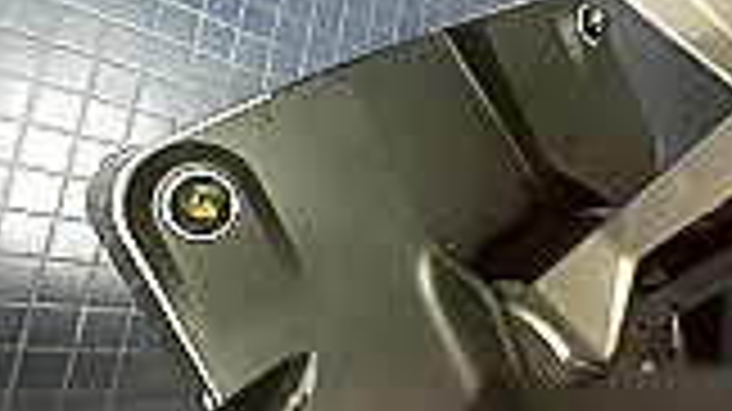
- Camera-wise, pixel (716, 191) or pixel (485, 191), which is closer?
- Pixel (716, 191)
- How much is the distance from pixel (250, 169) to pixel (485, 191)?
- Approximately 27.6 cm
- How far from the camera would you say pixel (250, 169) is?
- Approximately 33.3 cm
- Is it pixel (314, 200) or pixel (115, 79) that's farther from the camera?
- Pixel (115, 79)
- For the log: distance between pixel (716, 191) and pixel (295, 101)?
- Approximately 30.8 cm
- Report the depth value at pixel (295, 101).
- Approximately 36.4 cm
- How far into the scene is pixel (431, 259), counting from the camera?
- Approximately 38.7 cm
